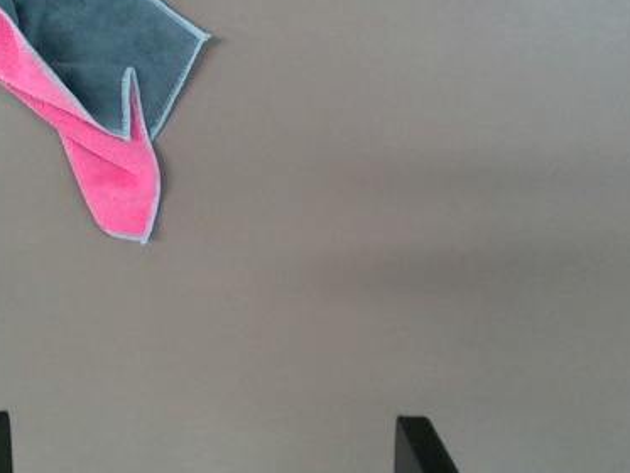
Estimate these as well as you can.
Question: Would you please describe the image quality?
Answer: Slightly soft and grainy

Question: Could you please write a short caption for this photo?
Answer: A folded pink and dark grey cloth lies in the corner of a plain surface, with black gripper tips at the bottom edge.

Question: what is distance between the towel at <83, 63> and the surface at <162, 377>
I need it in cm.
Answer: About 29.6 cm.

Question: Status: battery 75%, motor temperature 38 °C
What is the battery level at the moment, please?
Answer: 75%

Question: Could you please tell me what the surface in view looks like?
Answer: It is a plain, smooth, greyish-beige surface that is mostly bare.

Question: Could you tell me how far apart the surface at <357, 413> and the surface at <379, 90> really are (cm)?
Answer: About 31.1 cm.

